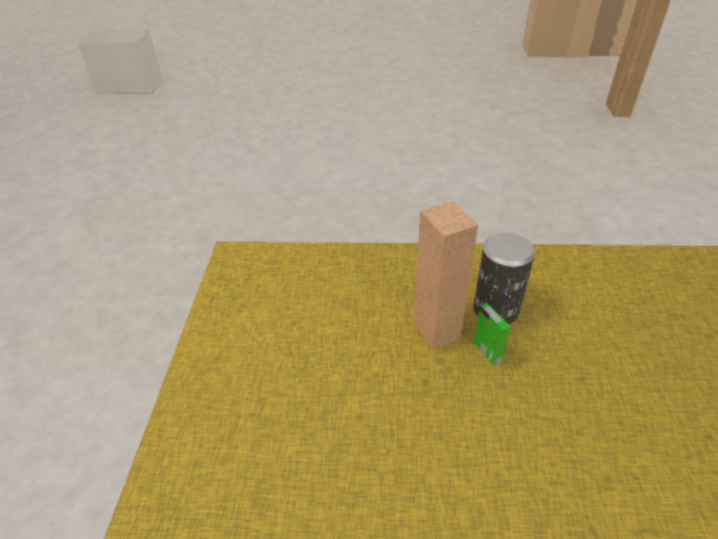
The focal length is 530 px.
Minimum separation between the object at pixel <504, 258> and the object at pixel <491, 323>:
3 centimeters
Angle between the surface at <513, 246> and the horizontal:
0 degrees
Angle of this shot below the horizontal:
43 degrees
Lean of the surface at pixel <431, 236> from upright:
0 degrees
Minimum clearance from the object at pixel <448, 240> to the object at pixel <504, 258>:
4 centimeters
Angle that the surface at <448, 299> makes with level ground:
90 degrees
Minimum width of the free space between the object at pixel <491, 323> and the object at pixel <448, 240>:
2 centimeters
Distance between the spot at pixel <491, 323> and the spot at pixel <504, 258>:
8 centimeters
